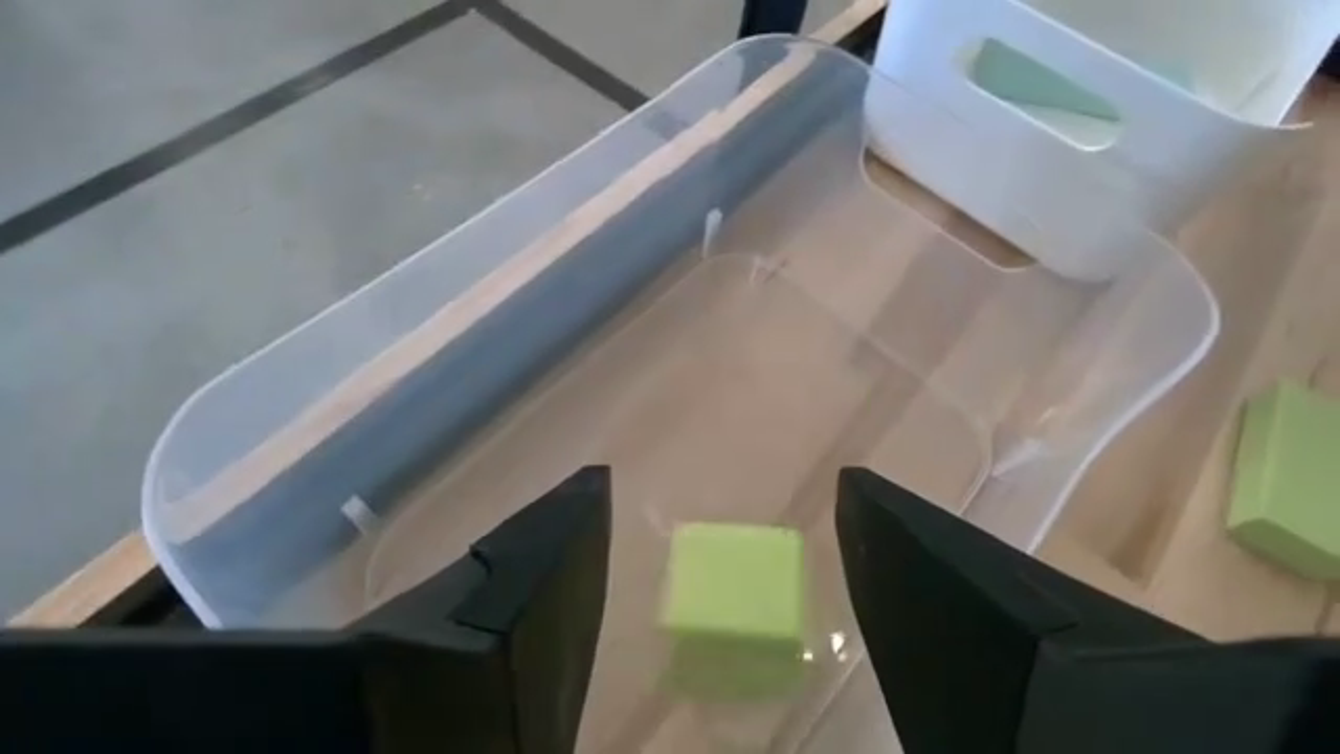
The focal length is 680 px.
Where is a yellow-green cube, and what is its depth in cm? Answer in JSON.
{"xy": [733, 587], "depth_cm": 16.0}
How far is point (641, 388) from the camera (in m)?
0.22
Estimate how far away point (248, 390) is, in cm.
12.2
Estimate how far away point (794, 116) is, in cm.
24.8
